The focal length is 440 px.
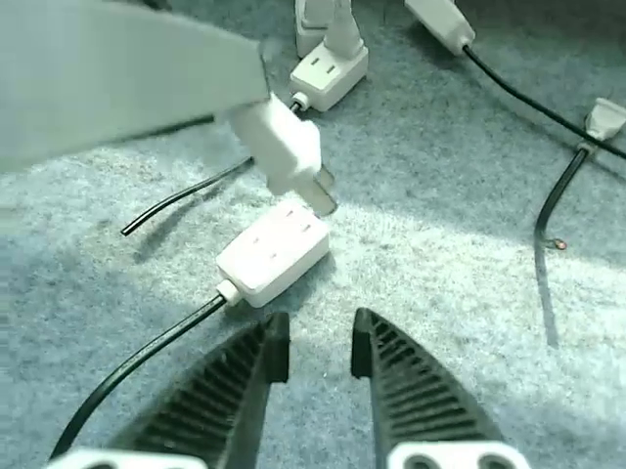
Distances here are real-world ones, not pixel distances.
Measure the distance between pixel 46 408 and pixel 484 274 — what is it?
20.0 centimetres

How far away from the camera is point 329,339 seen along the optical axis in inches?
7.71

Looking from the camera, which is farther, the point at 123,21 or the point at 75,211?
the point at 75,211

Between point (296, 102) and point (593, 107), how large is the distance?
180 millimetres

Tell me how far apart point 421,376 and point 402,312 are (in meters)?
0.106

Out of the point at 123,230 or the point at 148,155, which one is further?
the point at 148,155

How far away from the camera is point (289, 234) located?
200 mm

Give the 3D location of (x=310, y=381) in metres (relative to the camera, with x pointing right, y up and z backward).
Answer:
(-0.006, -0.062, -0.187)

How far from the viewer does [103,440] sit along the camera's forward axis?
173mm

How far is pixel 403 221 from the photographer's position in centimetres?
22.9

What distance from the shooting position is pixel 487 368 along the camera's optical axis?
0.190m

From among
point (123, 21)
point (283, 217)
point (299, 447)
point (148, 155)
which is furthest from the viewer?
point (148, 155)

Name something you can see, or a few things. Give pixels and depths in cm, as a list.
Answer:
- plug (285, 147): 9.6 cm
- socket (274, 248): 19.5 cm

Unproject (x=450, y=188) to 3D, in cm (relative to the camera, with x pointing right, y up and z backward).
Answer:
(6.9, 2.6, -24.1)

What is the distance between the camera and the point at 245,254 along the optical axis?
0.194m

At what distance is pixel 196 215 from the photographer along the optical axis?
0.228 meters

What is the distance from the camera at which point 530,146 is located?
0.261 m

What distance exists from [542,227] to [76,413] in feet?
0.754
